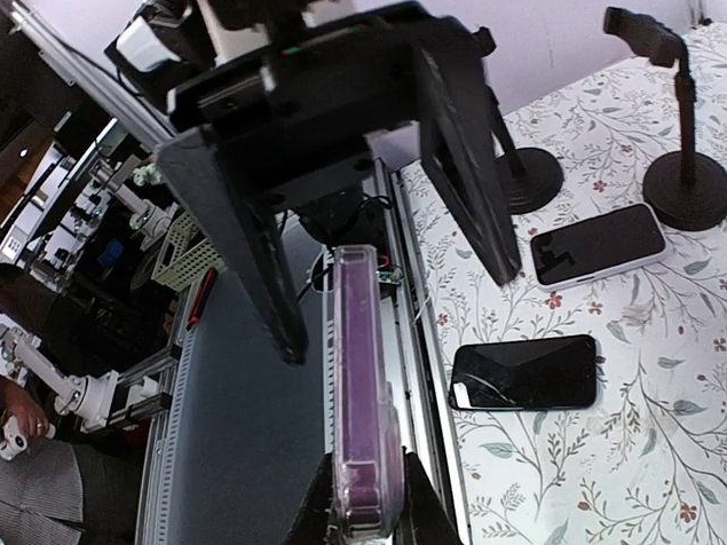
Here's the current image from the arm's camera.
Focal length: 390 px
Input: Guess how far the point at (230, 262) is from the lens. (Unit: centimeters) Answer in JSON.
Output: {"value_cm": 10.4}
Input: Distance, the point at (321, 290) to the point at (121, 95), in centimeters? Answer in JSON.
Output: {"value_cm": 49.3}
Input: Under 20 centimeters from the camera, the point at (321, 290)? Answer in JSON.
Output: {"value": false}
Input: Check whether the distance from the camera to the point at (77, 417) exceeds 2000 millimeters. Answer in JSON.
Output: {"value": false}
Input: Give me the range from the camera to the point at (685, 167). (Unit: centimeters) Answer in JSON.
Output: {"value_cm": 30.2}
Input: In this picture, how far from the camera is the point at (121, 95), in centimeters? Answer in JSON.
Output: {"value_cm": 54.5}
